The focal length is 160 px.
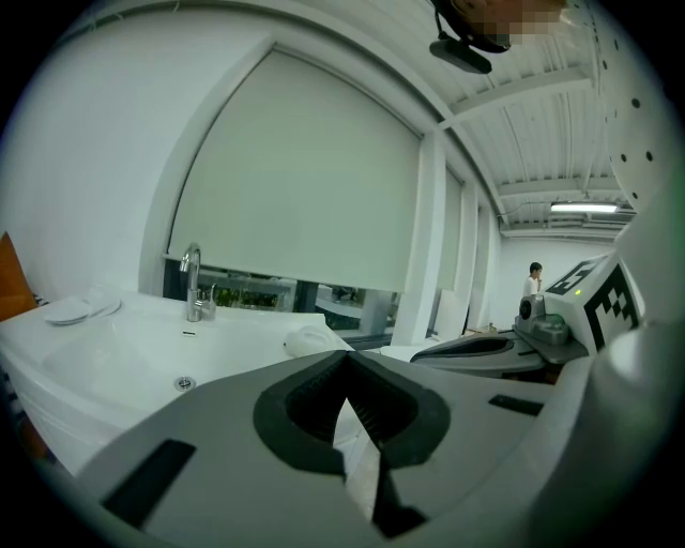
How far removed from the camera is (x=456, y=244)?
68.25 inches

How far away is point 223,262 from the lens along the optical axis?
62.7 centimetres

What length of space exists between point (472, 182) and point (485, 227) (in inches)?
35.07

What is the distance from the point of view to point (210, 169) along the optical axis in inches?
21.11

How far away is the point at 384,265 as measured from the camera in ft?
3.645

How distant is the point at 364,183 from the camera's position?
0.957 m

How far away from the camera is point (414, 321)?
3.783 feet

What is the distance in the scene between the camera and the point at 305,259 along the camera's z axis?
32.42 inches

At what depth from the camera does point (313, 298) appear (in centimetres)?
90.3

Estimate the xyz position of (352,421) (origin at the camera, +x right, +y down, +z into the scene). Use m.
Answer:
(0.017, 0.248, 0.214)

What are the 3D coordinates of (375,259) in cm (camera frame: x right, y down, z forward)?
(21.6, -8.9, 105.8)

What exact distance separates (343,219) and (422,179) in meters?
0.922

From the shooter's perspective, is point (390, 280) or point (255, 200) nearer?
point (255, 200)

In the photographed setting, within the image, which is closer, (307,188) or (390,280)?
(307,188)

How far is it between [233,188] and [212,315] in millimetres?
552

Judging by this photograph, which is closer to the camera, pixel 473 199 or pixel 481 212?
pixel 473 199

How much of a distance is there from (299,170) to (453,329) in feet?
7.335
